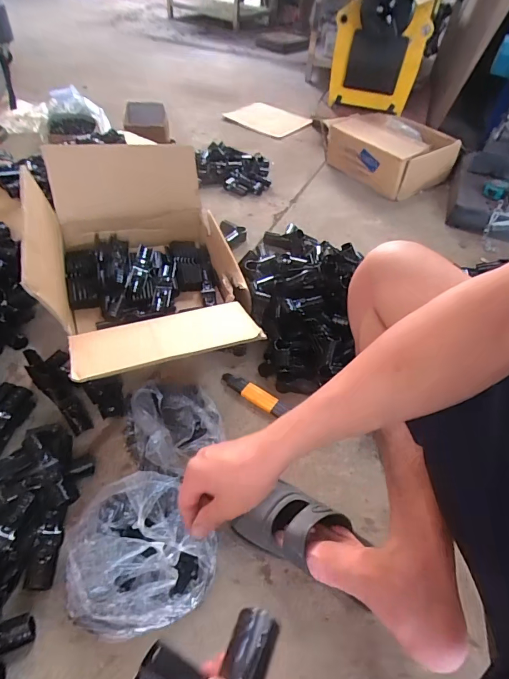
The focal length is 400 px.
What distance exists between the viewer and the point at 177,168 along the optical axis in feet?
3.047

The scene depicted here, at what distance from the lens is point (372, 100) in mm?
1634

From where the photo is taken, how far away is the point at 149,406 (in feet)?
2.310

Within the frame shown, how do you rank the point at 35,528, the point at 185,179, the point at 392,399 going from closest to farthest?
the point at 392,399, the point at 35,528, the point at 185,179

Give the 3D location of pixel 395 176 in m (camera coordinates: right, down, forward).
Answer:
(0.440, -0.509, 1.250)

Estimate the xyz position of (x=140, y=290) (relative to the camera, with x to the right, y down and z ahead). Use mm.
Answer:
(-240, -102, 842)

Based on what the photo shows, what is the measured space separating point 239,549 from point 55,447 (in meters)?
0.357

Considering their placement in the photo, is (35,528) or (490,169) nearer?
(35,528)

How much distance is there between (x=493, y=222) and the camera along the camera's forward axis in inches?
44.31

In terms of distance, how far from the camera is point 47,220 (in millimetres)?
770

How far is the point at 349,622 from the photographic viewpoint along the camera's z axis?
1.800ft

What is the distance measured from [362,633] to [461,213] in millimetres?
1121

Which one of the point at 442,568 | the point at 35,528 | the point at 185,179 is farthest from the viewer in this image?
the point at 185,179

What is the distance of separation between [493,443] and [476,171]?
1161 millimetres

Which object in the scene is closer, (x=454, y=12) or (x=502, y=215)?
(x=502, y=215)

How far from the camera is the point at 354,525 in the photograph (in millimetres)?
629

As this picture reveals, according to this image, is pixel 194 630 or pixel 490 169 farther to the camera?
pixel 490 169

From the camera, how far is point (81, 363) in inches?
24.24

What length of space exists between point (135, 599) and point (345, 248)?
84.4 centimetres

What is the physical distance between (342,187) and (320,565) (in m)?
1.137

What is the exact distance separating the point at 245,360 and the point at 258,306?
0.375ft

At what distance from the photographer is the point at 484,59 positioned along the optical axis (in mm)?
1418

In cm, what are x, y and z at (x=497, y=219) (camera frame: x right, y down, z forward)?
(67.9, -33.7, 112.2)
